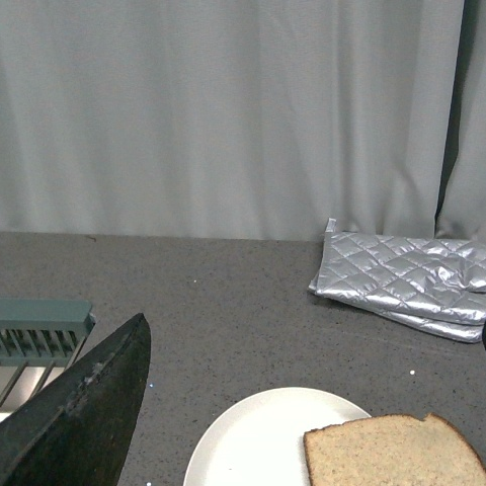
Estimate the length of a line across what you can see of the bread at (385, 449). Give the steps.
True size ~ 13.5 cm
Endpoints: (305, 449), (473, 449)
Size in the image = 473 - 305 = 168 px
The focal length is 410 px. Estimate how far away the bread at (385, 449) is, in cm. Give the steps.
Distance from the camera = focal length * true size / size in the image = 410 * 13.5 / 168 = 32.9 cm
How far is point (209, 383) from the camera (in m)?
0.42
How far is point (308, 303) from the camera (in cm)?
52.3
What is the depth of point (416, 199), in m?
0.59
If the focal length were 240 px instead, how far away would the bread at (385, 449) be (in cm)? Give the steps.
Distance from the camera = focal length * true size / size in the image = 240 * 13.5 / 168 = 19.3 cm
